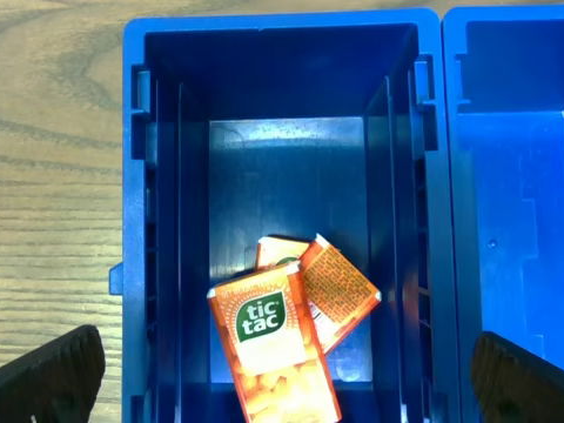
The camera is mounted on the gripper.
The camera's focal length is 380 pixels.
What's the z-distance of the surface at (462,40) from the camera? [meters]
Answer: 0.115 m
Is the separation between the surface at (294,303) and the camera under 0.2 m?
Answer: yep
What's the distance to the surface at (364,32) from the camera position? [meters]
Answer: 0.120 m
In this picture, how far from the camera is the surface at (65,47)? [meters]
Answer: 0.210 m
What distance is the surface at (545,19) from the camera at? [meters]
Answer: 0.116 m
